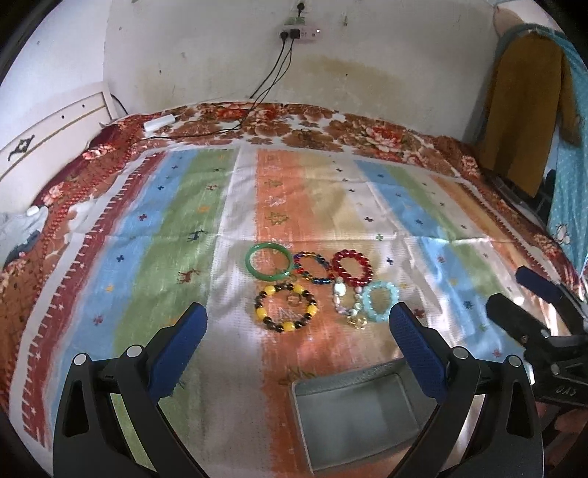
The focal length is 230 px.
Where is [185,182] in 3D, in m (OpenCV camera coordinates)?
(-0.267, -0.145, 0.478)

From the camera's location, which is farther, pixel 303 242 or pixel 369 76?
pixel 369 76

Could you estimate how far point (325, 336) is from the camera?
0.865 feet

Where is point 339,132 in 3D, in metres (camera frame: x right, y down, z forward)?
(0.174, -0.462, 0.857)

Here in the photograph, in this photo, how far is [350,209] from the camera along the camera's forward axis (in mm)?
479

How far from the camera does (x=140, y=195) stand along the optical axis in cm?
42.1

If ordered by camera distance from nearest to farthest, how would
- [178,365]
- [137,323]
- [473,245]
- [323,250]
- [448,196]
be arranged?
[178,365] → [137,323] → [323,250] → [473,245] → [448,196]

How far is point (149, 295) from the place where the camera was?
0.844 feet

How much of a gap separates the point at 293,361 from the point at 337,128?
904 millimetres

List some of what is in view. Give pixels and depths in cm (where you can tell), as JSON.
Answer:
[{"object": "multicolour bead bracelet", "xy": [310, 254]}, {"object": "white headboard", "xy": [47, 128]}, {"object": "pearly charm bracelet", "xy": [340, 288]}, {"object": "gray tray", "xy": [349, 378], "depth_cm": 18.7}, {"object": "floral bedspread", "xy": [367, 136], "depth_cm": 87.2}, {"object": "red bead bracelet", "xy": [367, 274]}]

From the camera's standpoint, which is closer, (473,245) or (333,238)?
(333,238)

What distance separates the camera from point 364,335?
26.9cm

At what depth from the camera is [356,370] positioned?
17.3 cm

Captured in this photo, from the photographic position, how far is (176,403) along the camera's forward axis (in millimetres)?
165

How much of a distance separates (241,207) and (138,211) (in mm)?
225

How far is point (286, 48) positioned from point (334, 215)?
830 millimetres

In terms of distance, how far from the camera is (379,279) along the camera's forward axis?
1.130 feet

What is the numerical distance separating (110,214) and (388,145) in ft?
3.337
